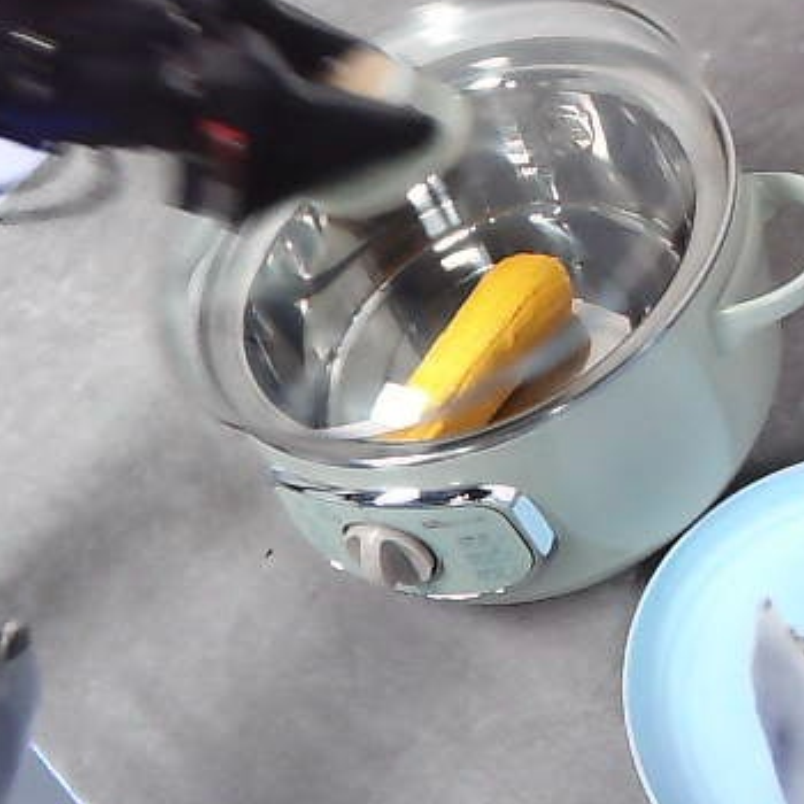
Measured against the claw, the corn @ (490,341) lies right.
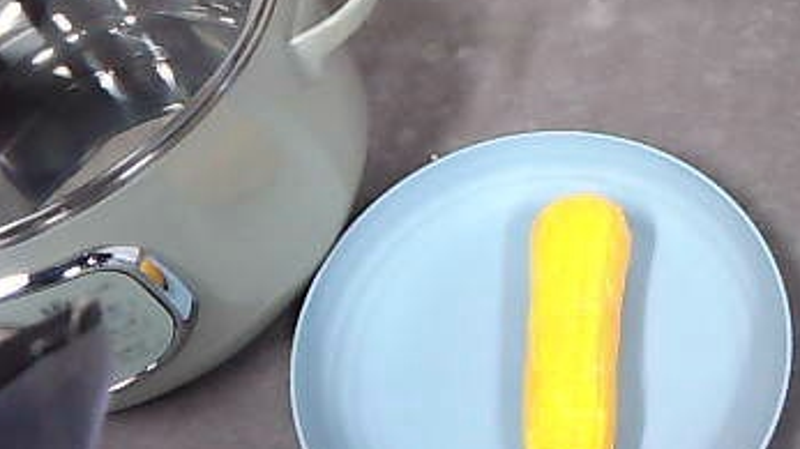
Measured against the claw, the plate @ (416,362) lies left.
